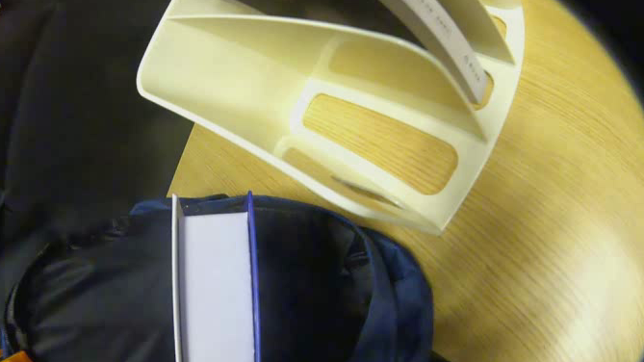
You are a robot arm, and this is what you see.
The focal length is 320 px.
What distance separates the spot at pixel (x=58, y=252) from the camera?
12.8cm
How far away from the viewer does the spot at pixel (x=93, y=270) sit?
13.9cm
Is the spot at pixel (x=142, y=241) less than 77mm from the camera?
no
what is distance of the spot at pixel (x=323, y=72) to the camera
31.6cm
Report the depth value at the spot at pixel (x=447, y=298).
25.5cm
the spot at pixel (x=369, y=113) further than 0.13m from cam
yes
